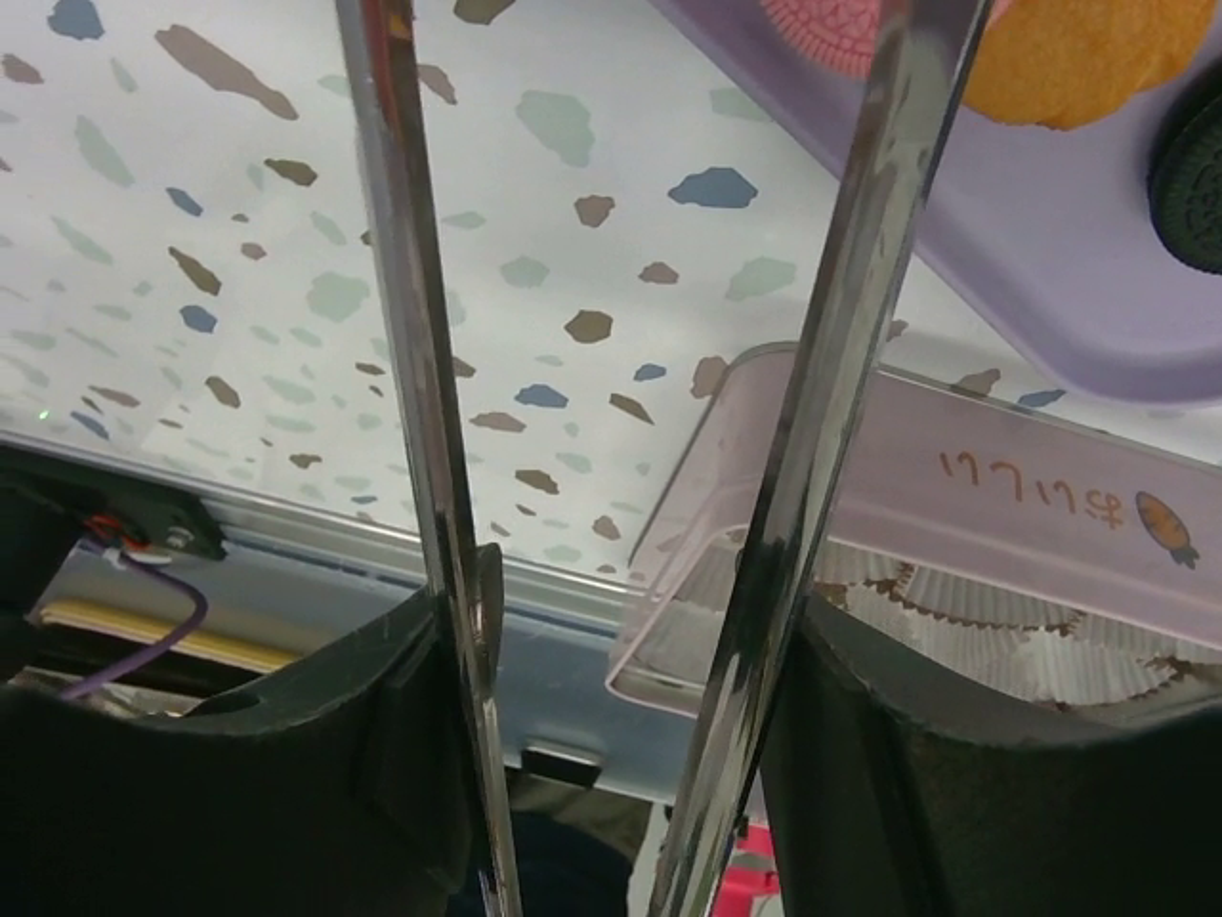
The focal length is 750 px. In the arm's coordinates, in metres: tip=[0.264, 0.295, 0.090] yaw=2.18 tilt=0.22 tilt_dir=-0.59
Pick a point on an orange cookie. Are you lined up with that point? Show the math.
Orange cookie: at (1058, 62)
Where the gripper would land: (685, 284)
Offset right in the image ≈ 0.057 m
Offset up in the image ≈ 0.076 m
Image right, in the arm's axes = (cos(yaw), sin(yaw)) = (cos(2.18), sin(2.18)) = (-0.572, 0.820)
Image up, in the arm's axes = (-sin(yaw), cos(yaw)) = (-0.820, -0.572)
Move = offset right × image right + offset up × image up = 0.057 × (-0.572, 0.820) + 0.076 × (-0.820, -0.572) = (-0.095, 0.003) m
Target = tip + move = (0.264, 0.295) + (-0.095, 0.003) = (0.169, 0.298) m
Length of the move = √((-0.095)² + 0.003²) = 0.095 m
Lined up (within 0.02 m)? 0.095 ≥ 0.02, so no
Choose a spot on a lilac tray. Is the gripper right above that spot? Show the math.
Lilac tray: at (1037, 228)
Where the gripper would land: (685, 284)
Offset right in the image ≈ 0.074 m
Offset up in the image ≈ 0.033 m
Image right, in the arm's axes = (cos(yaw), sin(yaw)) = (cos(2.18), sin(2.18)) = (-0.572, 0.820)
Image up, in the arm's axes = (-sin(yaw), cos(yaw)) = (-0.820, -0.572)
Move = offset right × image right + offset up × image up = 0.074 × (-0.572, 0.820) + 0.033 × (-0.820, -0.572) = (-0.069, 0.042) m
Target = tip + move = (0.264, 0.295) + (-0.069, 0.042) = (0.195, 0.337) m
Length of the move = √((-0.069)² + 0.042²) = 0.081 m
Lined up (within 0.02 m)? 0.081 ≥ 0.02, so no
